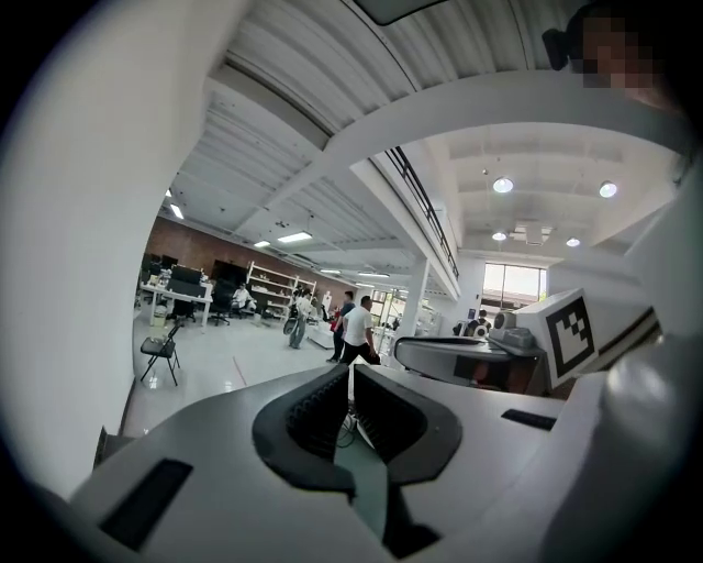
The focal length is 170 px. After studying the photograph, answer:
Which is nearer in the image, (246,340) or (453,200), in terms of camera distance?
(246,340)

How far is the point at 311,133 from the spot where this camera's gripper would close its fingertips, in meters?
1.674

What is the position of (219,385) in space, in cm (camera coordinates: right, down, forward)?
(-175.5, 135.7, 165.8)

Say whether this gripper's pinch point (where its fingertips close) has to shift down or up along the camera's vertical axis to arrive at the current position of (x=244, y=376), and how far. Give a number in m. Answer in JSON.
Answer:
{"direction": "down", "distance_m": 1.382}

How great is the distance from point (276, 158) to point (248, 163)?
46.6 cm

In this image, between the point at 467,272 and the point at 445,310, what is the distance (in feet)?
6.989

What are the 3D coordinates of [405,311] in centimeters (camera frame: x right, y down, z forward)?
(103.3, 53.0, 302.1)

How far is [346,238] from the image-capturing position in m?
3.742

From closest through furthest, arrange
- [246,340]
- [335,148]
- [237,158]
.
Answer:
[335,148], [237,158], [246,340]

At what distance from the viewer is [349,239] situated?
3.775 m

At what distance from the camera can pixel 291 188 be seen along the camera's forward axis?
1898 millimetres

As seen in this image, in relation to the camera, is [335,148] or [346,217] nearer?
[335,148]

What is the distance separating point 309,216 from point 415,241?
2014 mm

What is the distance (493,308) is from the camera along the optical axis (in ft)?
20.046

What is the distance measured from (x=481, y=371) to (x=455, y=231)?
7.583 metres

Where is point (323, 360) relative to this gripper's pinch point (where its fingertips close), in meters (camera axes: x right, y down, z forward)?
(-0.665, 1.774, 3.623)

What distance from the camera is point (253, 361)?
266.8cm

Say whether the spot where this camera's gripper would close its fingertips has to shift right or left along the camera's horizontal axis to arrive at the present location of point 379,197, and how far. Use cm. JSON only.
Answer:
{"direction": "right", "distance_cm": 30.2}

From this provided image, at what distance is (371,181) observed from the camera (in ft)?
5.079

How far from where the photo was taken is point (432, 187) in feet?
13.574

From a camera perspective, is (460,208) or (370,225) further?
(460,208)

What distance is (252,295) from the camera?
5.273m

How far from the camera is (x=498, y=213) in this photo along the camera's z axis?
4.828 m

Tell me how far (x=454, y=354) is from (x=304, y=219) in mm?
3535

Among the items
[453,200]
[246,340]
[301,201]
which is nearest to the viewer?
[301,201]

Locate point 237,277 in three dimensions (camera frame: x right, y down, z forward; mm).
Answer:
(-3796, -202, 4950)

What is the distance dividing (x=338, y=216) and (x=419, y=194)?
1.666 meters
